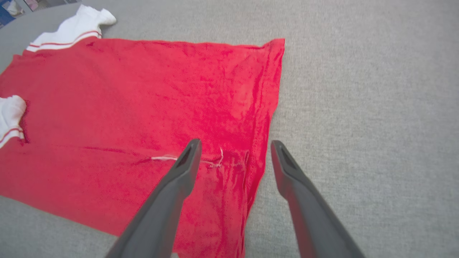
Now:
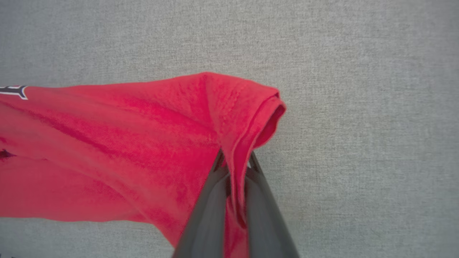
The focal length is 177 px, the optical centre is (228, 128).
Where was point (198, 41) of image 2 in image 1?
[315, 90]
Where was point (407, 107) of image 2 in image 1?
out of view
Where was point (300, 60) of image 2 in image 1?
[409, 118]
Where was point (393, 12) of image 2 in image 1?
out of view
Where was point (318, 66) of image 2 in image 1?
[426, 125]
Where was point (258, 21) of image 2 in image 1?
[368, 83]
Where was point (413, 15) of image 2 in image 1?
out of view
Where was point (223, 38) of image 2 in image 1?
[338, 91]
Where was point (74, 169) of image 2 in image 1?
hidden
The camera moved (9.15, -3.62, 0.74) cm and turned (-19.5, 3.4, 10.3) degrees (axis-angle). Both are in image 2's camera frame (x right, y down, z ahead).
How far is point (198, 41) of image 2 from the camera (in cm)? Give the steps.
Same point in image 1: (315, 90)
Lens distortion: small
Without the rotation = (315, 90) rotated by (19.5, -3.4, -10.3) degrees = (300, 4)
Parallax in x = 300 - 198 = 102 px
Pixels from centre = 300 - 228 = 72 px
Depth = (focal length * move right - pixels from centre * move ahead) / parallax = (177 * 9.15 - 72 * 0.74) / 102 = (1619.55 - 53.28) / 102 = 1566.27 / 102 = 15.4 cm
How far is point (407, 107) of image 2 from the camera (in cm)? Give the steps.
Same point in image 1: out of view, so can't triangulate
Depth by eye ~ 13.2 cm
